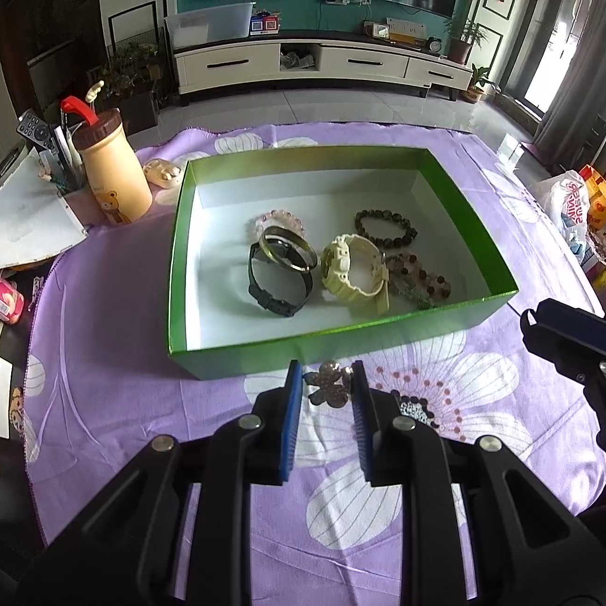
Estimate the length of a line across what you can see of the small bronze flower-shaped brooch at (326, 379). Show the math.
Real size ≈ 2.0 cm
Edge pixels: (325, 402), (328, 360)
Size in the image = √((328 − 325)² + (402 − 360)²) = 42 px
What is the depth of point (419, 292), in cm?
27.9
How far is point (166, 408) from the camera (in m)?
0.20
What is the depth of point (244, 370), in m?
0.21
